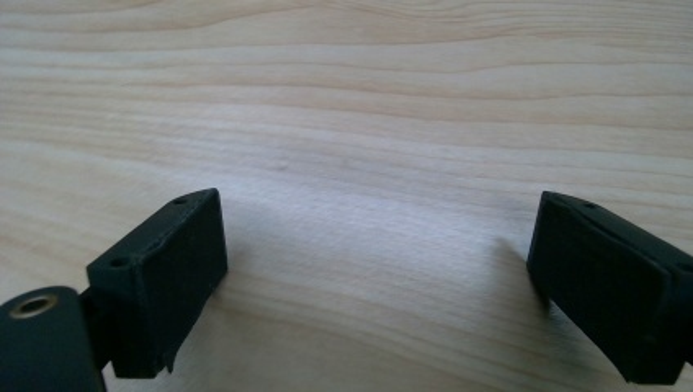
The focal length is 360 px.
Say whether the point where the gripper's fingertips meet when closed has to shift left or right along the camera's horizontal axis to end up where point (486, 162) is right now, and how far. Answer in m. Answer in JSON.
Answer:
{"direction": "right", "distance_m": 0.037}

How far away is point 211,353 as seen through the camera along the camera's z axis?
0.298 ft

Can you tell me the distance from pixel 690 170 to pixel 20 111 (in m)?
0.229

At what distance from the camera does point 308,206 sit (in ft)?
0.357

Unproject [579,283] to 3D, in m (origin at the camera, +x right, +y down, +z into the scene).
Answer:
(0.050, 0.018, 0.075)

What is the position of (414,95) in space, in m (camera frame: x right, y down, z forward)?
(0.025, -0.037, 0.128)

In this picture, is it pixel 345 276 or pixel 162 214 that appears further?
pixel 345 276

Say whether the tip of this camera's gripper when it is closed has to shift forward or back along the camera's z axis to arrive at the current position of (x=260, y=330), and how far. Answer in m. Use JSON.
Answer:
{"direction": "back", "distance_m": 0.019}

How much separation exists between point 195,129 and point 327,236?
0.060 m

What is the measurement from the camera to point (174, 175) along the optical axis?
0.113 metres

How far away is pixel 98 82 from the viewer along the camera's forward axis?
13.0 centimetres

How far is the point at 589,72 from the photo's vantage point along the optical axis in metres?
0.134

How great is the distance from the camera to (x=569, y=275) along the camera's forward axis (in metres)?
0.077

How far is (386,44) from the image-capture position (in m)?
0.139

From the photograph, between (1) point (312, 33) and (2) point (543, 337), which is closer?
(2) point (543, 337)

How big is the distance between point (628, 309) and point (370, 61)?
110mm

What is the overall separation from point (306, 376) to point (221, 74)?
107mm

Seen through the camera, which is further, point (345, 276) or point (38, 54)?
point (38, 54)

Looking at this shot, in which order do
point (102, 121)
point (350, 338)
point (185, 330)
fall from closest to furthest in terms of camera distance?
point (185, 330)
point (350, 338)
point (102, 121)

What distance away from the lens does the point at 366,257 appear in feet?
0.335

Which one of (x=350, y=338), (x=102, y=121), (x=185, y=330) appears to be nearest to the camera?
(x=185, y=330)

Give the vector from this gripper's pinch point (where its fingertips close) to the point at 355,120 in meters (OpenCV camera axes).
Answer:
(-0.005, -0.035, 0.011)

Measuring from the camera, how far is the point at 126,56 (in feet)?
0.446

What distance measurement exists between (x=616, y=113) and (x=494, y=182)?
0.057 m

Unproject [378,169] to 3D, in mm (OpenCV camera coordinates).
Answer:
(11, -9, 115)

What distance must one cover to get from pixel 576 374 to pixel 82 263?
0.137 meters

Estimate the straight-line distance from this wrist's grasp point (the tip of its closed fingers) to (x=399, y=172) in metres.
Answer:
0.018
